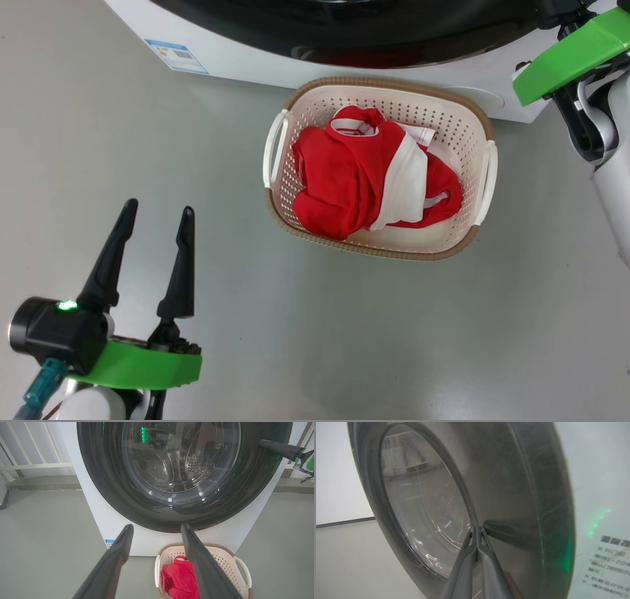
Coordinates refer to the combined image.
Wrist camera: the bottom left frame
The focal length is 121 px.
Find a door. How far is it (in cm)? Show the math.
Location: (103, 483)
Edges: (90, 477), (271, 477)
Size in pixels = 271 − 90 = 181 px
Physical size ≈ 46.2 cm
Distance from the camera = focal length × physical size ÷ size in pixels = 121 × 46.2 ÷ 181 = 30.9 cm
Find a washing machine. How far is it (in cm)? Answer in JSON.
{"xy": [151, 542], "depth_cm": 51.4}
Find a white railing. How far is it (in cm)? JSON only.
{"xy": [29, 459], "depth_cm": 104.3}
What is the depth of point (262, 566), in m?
0.532
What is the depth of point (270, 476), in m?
0.284
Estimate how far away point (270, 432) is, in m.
0.234
